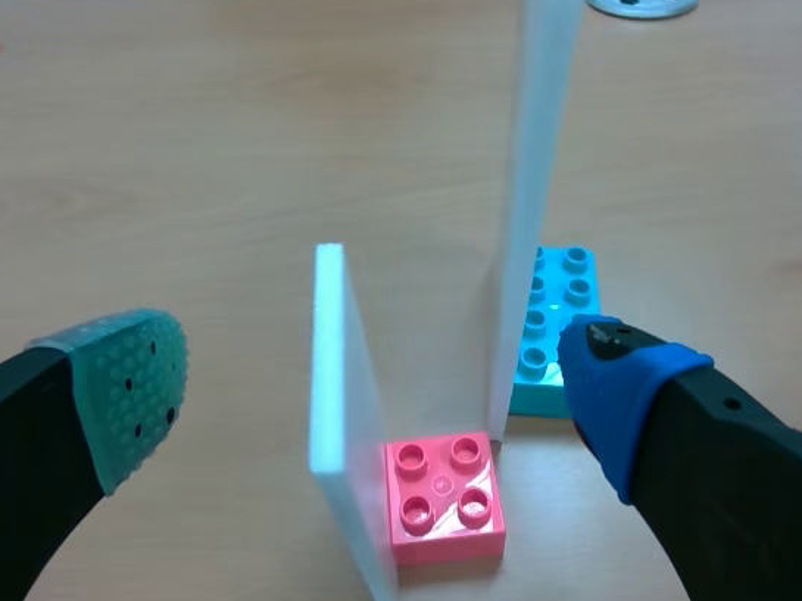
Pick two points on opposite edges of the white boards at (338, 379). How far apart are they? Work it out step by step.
Actual span ≈ 7.0 cm
Edges: (325, 243), (357, 570)
Apparent span = sqrt((357 - 325)^2 + (570 - 243)^2) = 329 px
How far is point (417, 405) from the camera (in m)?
0.21
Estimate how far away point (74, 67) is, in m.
0.39
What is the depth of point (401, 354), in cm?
22.4
